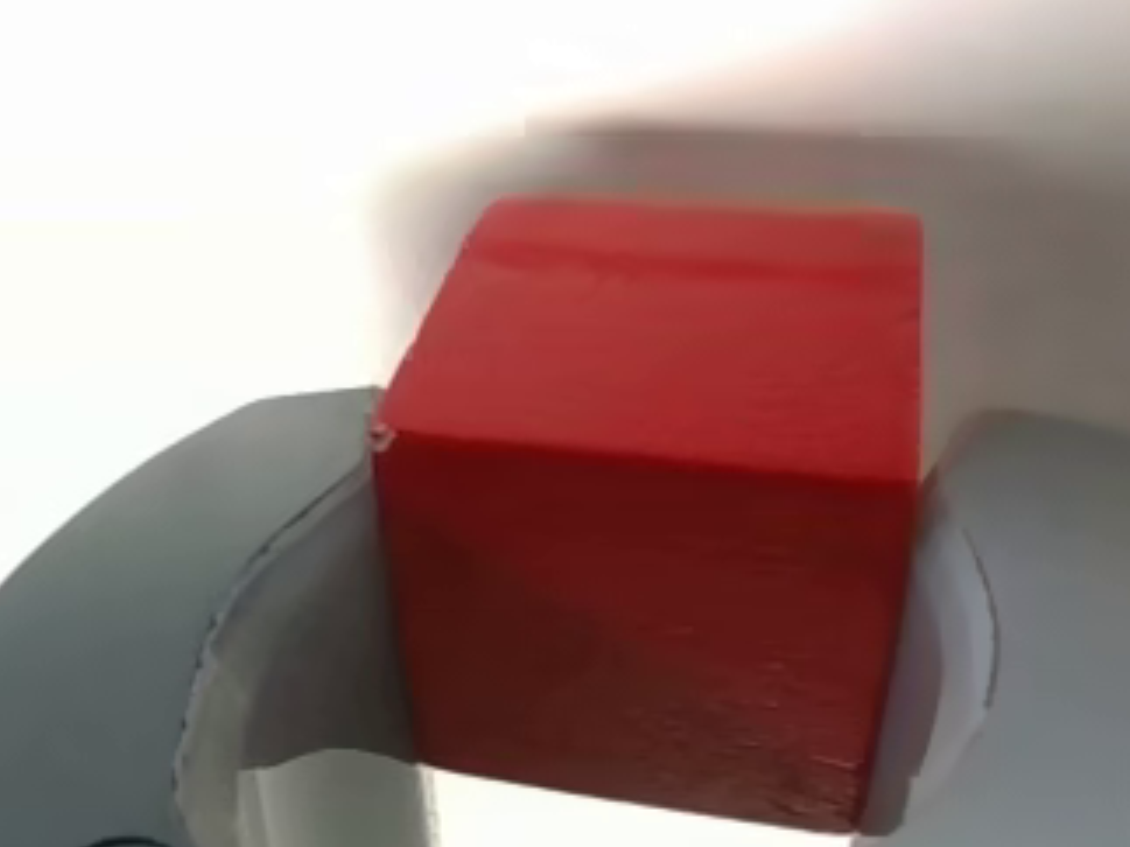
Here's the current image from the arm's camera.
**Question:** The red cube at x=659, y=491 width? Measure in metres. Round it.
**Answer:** around 0.04 metres

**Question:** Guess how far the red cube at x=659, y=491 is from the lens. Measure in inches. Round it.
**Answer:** around 4 inches

